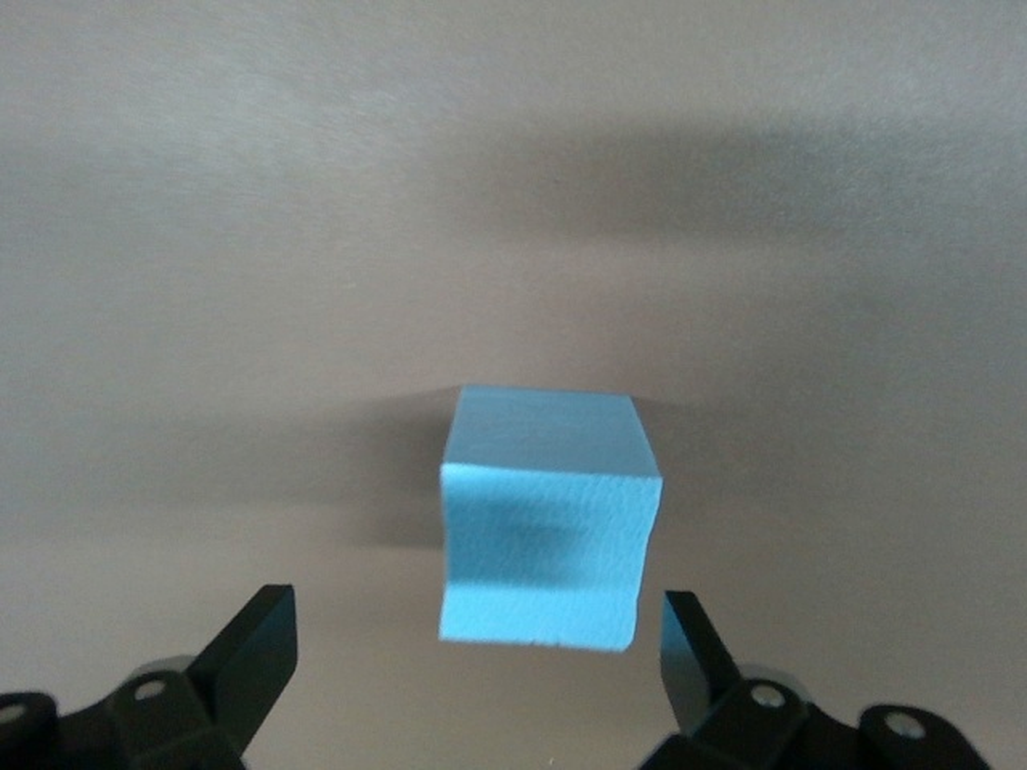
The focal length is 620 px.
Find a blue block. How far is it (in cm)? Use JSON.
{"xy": [551, 474], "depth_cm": 15.6}
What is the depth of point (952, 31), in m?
0.178
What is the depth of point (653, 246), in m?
0.200
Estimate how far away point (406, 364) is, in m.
0.213
